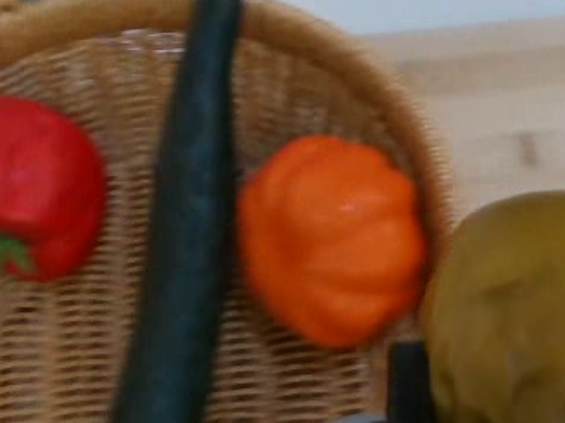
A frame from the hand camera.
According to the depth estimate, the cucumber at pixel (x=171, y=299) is 383 mm from the camera.
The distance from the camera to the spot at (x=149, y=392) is 366 mm.
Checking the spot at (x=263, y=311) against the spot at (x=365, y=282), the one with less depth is the spot at (x=365, y=282).
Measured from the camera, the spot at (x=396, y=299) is 387 mm away.
